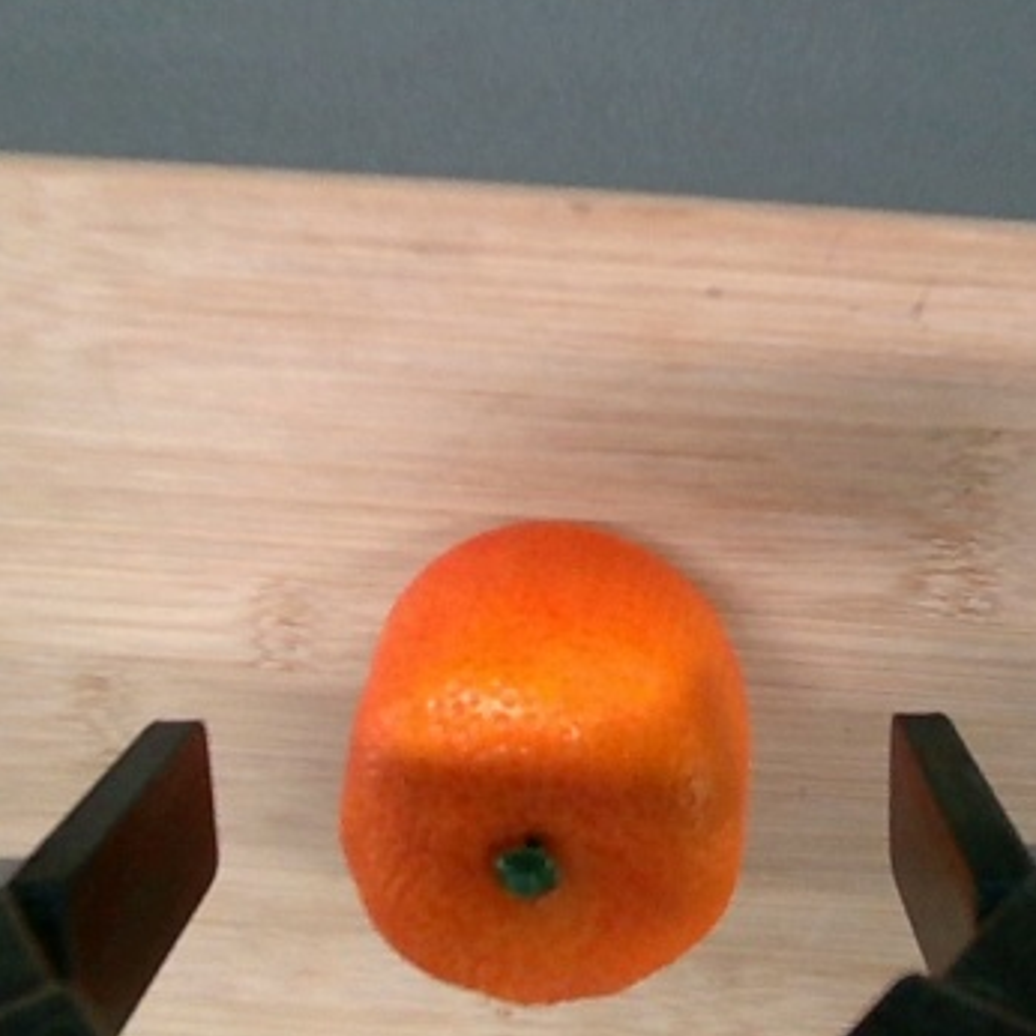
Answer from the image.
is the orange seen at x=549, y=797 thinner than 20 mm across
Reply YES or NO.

NO

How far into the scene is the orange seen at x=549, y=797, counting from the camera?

164 mm

